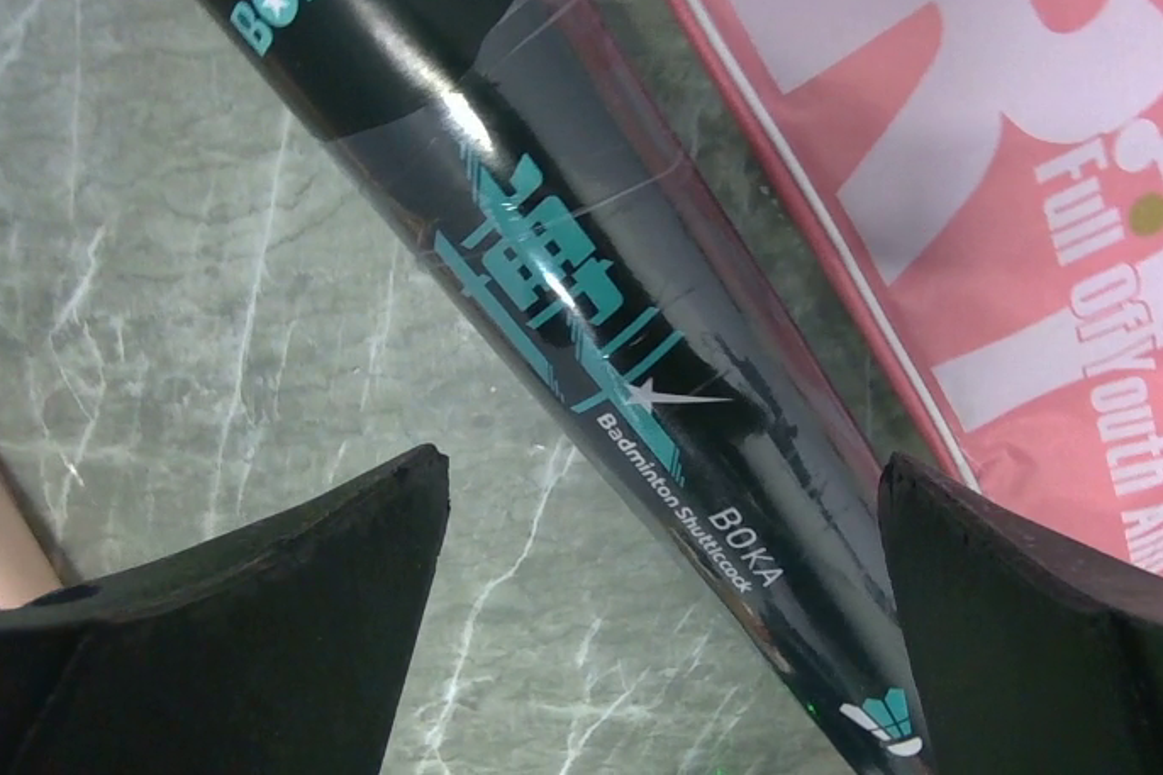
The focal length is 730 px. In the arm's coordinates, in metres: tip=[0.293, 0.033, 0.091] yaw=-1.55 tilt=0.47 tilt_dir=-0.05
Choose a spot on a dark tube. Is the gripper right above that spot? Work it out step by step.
Dark tube: at (443, 63)
Going straight down, the gripper lands at: (663, 424)
Error right in the image ~ -0.038 m
Error up in the image ~ 0.074 m
Image right, in the arm's axes = (cos(yaw), sin(yaw)) = (cos(-1.55), sin(-1.55)) = (0.021, -1.000)
Image up, in the arm's axes = (-sin(yaw), cos(yaw)) = (1.000, 0.021)
Move = error right * image right + error up * image up = -0.038 * (0.021, -1.000) + 0.074 * (1.000, 0.021) = (0.073, 0.040) m
Target = tip + move = (0.293, 0.033) + (0.073, 0.040) = (0.366, 0.073) m
Distance to move = sqrt(0.073**2 + 0.040**2) = 0.083 m
Lined up (within 0.02 m)? 0.083 >= 0.02, so no
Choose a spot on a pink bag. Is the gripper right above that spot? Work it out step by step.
Pink bag: at (1087, 148)
Going straight down, the gripper lands at: (663, 424)
Error right in the image ~ 0.111 m
Error up in the image ~ 0.055 m
Image right, in the arm's axes = (cos(yaw), sin(yaw)) = (cos(-1.55), sin(-1.55)) = (0.021, -1.000)
Image up, in the arm's axes = (-sin(yaw), cos(yaw)) = (1.000, 0.021)
Move = error right * image right + error up * image up = 0.111 * (0.021, -1.000) + 0.055 * (1.000, 0.021) = (0.057, -0.110) m
Target = tip + move = (0.293, 0.033) + (0.057, -0.110) = (0.350, -0.077) m
Distance to move = sqrt(0.057**2 + (-0.110)**2) = 0.124 m
Lined up (within 0.02 m)? 0.124 >= 0.02, so no
